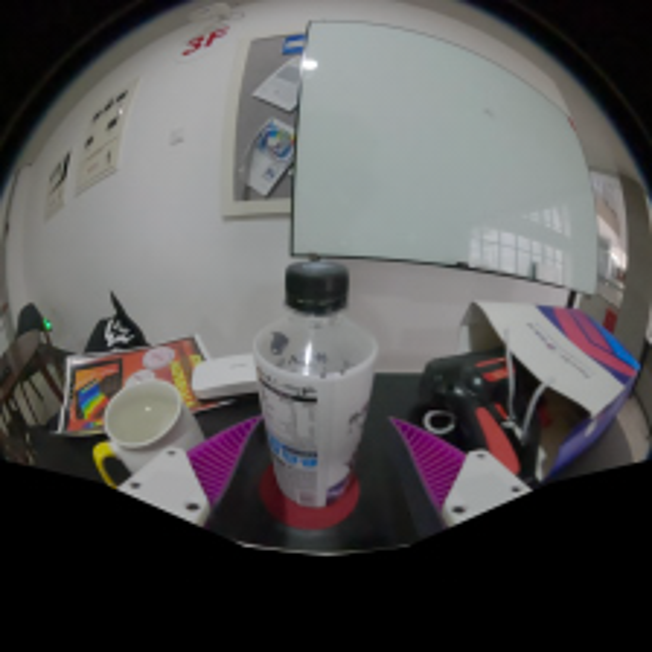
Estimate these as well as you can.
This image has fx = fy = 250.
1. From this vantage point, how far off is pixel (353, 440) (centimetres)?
14.1 centimetres
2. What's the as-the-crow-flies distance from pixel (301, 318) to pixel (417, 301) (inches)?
41.4 inches
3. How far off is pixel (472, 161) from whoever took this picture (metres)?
0.469 metres
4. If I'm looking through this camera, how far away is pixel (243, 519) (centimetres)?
15.9 centimetres
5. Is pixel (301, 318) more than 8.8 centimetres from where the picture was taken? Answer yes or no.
Yes
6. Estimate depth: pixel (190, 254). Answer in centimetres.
100.9 centimetres
